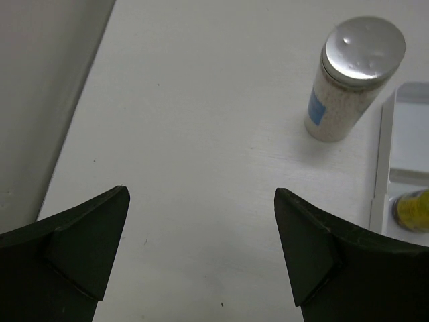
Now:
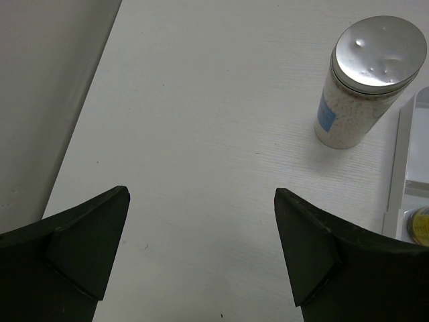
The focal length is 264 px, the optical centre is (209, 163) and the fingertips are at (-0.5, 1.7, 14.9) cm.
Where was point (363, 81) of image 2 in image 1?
[350, 75]
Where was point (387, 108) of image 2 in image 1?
[372, 101]
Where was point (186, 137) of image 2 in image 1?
[181, 135]
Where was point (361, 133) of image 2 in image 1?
[349, 125]
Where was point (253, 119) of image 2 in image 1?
[246, 116]
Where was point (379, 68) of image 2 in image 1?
[365, 63]
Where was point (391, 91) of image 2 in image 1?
[376, 83]
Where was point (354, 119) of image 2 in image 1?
[342, 112]
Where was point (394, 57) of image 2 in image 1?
[377, 53]
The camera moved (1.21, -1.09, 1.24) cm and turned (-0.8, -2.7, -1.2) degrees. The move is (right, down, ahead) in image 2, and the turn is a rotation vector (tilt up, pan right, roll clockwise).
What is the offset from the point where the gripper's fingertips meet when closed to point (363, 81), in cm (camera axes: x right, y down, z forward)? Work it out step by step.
In image 1: (350, 75)
Lens distortion: small
Corrected for the turn = (350, 75) rotated by (0.8, 2.7, 1.2) degrees = (369, 72)
Parallax in y = 72 − 81 = -9 px, too small to triangulate
Depth by eye ≈ 18.2 cm
Right of the camera = (x − centre x) × depth ÷ focal length = (363 − 209) × 18.2 ÷ 264 = 10.6 cm
Down from the camera = (y − centre y) × depth ÷ focal length = (81 − 163) × 18.2 ÷ 264 = -5.7 cm
Offset = (right, down, depth) − fingertips = (10.6, -5.7, 18.2) − (-0.5, 1.7, 14.9) = (11.1, -7.4, 3.3) cm
Is that point where the fingertips would close? no
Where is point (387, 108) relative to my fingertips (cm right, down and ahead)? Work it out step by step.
In image 1: (372, 101)
Lens distortion: small
Corrected for the turn = (372, 101) rotated by (0.8, 2.7, 1.2) degrees = (392, 99)
Parallax in y = 99 − 108 = -9 px, too small to triangulate
Depth by eye ≈ 21.4 cm
Right of the camera ≈ 14.7 cm
Down from the camera ≈ -4.5 cm
Offset = (right, down, depth) − fingertips = (14.7, -4.5, 21.4) − (-0.5, 1.7, 14.9) = (15.2, -6.2, 6.5) cm
Is that point where the fingertips would close? no
